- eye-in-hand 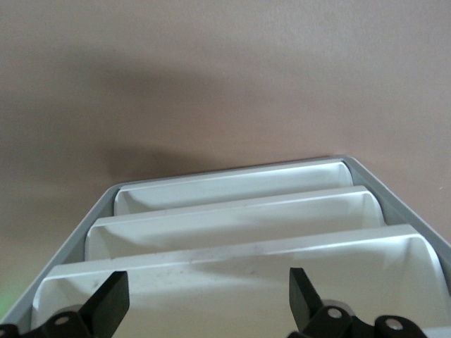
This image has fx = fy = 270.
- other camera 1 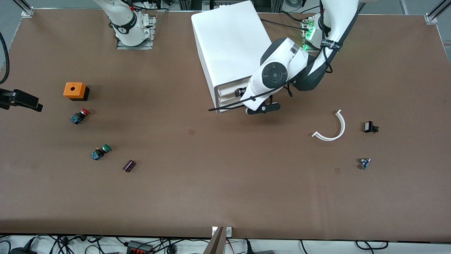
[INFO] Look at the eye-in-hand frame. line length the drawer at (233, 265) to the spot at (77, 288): 10.9 cm
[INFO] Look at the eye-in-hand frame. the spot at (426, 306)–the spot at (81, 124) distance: 33.3 cm
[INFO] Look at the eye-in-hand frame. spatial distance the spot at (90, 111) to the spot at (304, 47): 22.7 cm
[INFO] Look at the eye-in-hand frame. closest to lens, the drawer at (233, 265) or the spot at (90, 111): the drawer at (233, 265)
